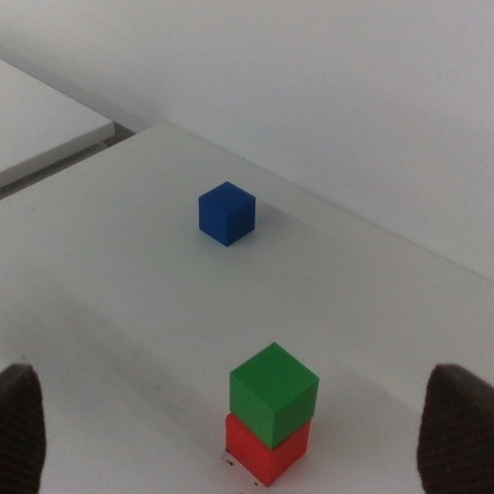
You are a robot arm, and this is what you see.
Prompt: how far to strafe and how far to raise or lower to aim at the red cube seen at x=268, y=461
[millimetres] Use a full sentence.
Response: The planar move that aligns the end effector with the red cube seen at x=268, y=461 is 50 mm to the right and 260 mm down.

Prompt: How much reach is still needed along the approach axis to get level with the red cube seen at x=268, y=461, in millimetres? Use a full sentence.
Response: The axial distance from the jaws to the red cube seen at x=268, y=461 is 312 mm.

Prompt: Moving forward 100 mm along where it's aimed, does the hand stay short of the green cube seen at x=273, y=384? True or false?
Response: true

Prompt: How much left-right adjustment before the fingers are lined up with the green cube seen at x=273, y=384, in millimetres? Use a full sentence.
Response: The side-to-side move that centers the gripper on the green cube seen at x=273, y=384 is 51 mm to the right.

